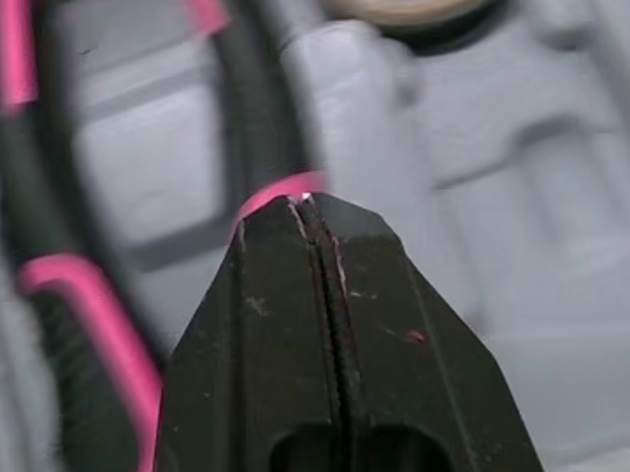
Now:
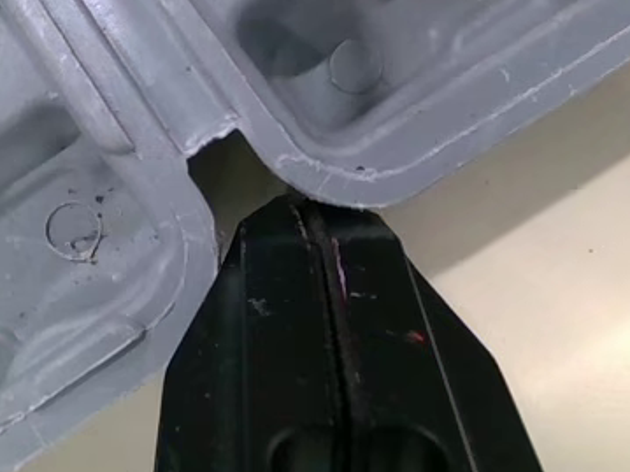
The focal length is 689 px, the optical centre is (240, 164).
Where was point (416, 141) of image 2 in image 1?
out of view
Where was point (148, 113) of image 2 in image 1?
out of view
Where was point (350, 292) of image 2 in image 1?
on the gripper
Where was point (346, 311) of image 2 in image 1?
on the gripper
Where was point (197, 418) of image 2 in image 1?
on the gripper
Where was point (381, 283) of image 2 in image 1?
on the gripper
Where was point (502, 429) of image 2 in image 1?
on the gripper
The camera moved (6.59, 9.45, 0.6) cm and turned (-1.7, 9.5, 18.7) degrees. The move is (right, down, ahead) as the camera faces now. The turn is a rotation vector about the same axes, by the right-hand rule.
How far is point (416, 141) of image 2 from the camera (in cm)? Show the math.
Match in image 1: out of view, so can't triangulate
Depth ≈ 8.7 cm
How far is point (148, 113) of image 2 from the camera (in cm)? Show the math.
Match in image 1: out of view, so can't triangulate
Depth ≈ 8.4 cm
